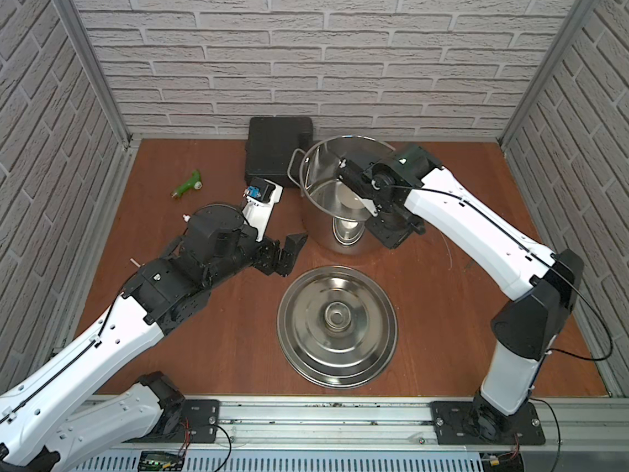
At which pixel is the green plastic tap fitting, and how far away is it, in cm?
(194, 181), 109.7 cm
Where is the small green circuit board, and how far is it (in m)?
(147, 460), 0.736 m
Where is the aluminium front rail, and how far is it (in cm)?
(320, 425), 79.0 cm
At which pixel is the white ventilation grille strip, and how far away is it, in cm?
(105, 464), 71.5 cm
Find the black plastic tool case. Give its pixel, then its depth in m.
(271, 141), 1.160 m
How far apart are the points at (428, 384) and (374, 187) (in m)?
0.50
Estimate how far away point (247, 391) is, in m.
0.80
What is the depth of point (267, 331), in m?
0.86
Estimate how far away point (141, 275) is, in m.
0.51
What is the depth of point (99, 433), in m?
0.53
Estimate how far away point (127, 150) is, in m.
1.23
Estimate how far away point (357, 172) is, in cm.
61.9
